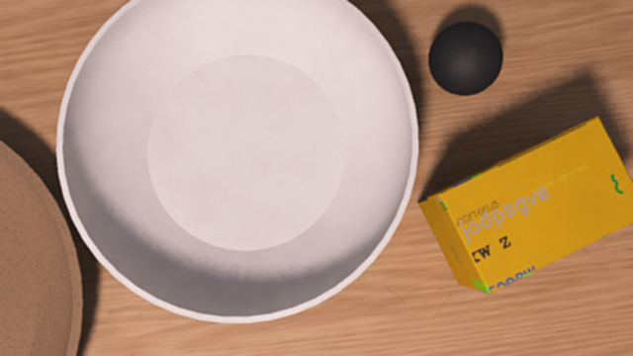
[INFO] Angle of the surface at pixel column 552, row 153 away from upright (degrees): 90
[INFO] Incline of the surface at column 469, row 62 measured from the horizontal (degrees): 22
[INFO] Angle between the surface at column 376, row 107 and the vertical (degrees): 45
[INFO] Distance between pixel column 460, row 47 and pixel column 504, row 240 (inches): 4
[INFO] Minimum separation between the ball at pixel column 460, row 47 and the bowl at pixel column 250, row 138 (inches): 1
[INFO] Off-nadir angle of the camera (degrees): 5
